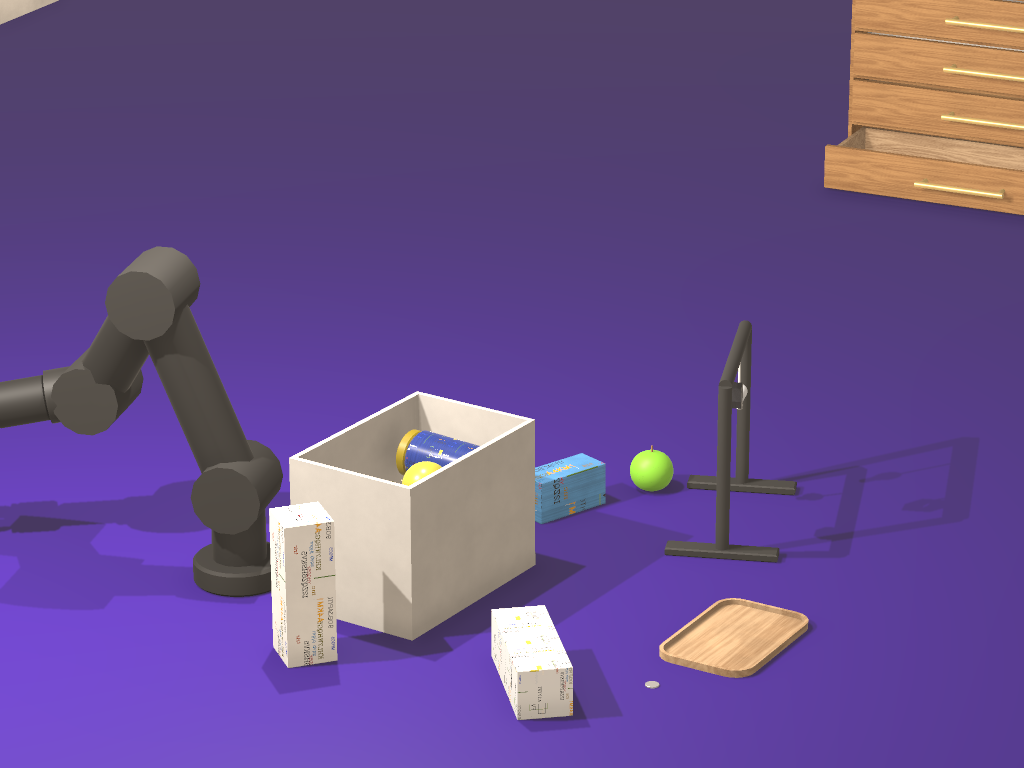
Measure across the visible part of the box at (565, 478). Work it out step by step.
Real size ~ 7.9 cm
Edge pixels: (560, 460), (576, 512)
Size in pixels = sqrt((576 - 560)**2 + (512 - 460)**2) = 54 px
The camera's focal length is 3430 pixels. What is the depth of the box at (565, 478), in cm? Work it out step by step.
Distance from the camera = focal length * real size / size in pixels = 3430 * 7.9 / 54 = 501.8 cm
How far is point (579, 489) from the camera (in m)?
5.001
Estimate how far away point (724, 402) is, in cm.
477.3
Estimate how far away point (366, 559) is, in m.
4.606
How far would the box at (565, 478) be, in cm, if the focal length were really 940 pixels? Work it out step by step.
Distance from the camera = focal length * real size / size in pixels = 940 * 7.9 / 54 = 137.5 cm
